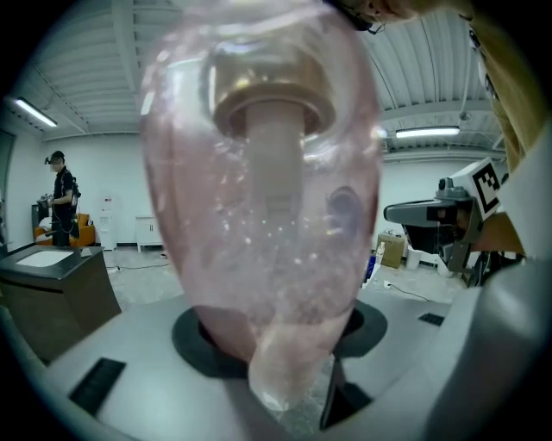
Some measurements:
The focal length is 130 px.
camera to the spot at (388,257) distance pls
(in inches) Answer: 87.2 in
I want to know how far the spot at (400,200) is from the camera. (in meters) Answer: 2.557 m
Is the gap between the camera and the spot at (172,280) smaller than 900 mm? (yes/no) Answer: no
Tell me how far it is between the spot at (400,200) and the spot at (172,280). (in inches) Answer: 190.1 in
